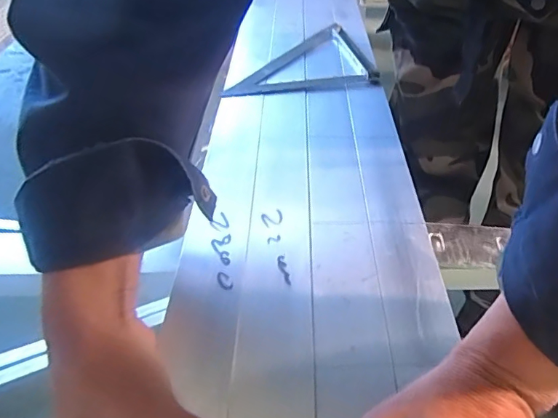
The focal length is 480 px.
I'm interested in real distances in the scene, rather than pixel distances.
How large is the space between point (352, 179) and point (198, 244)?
156 mm

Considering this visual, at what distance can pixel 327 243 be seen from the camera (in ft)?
1.287

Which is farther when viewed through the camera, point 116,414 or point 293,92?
point 293,92

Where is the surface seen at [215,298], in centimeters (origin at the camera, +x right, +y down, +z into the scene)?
(-4.2, 6.2, 35.7)

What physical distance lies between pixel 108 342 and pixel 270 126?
0.305 meters

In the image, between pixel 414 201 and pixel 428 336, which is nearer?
pixel 428 336

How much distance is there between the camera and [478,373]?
0.246 metres

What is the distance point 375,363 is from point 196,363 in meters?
0.113

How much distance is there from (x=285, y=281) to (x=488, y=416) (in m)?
0.171

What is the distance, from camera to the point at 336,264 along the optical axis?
0.376 m

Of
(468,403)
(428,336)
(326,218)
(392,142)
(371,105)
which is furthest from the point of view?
(371,105)

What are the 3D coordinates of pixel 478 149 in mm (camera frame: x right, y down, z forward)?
(296, -88, 669)

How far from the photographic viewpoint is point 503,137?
570 millimetres

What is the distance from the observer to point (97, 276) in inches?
11.81

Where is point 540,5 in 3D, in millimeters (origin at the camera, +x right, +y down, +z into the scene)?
(258, -201, 425)

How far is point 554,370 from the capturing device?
0.781 ft

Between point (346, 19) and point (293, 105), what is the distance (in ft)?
1.016

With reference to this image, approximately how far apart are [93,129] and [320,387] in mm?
203

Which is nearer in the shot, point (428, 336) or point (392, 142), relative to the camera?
point (428, 336)

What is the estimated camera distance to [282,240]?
397mm

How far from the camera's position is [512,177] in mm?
564

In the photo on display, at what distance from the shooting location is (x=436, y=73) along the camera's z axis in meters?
0.565

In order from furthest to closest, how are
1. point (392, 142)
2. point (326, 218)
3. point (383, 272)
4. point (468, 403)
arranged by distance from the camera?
point (392, 142) > point (326, 218) > point (383, 272) > point (468, 403)
